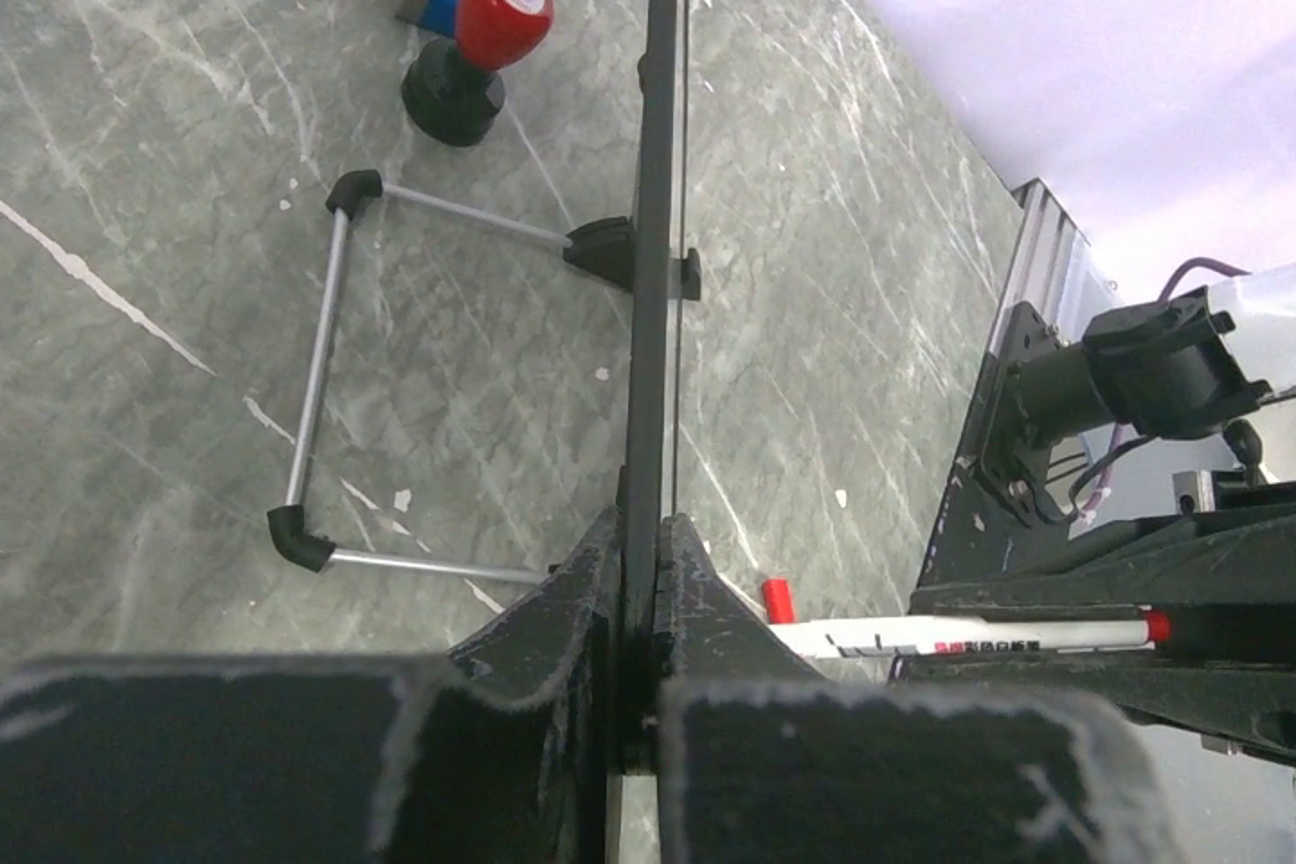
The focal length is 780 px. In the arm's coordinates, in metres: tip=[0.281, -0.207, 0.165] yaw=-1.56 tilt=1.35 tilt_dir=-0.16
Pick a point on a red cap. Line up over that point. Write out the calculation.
Red cap: pixel (776, 589)
Spot straight below the gripper: (395, 632)
Gap right in the image ≈ 0.174 m
Gap up in the image ≈ 0.037 m
Image right, in the arm's axes = (cos(yaw), sin(yaw)) = (cos(-1.56), sin(-1.56)) = (0.011, -1.000)
Image up, in the arm's axes = (-sin(yaw), cos(yaw)) = (1.000, 0.011)
Move = gap right × image right + gap up × image up = 0.174 × (0.011, -1.000) + 0.037 × (1.000, 0.011) = (0.039, -0.174) m
Target = tip + move = (0.281, -0.207) + (0.039, -0.174) = (0.320, -0.381) m
Distance to move = √(0.039² + (-0.174)²) = 0.178 m
Lined up to begin with (within 0.02 m)? 0.178 ≥ 0.02, so no
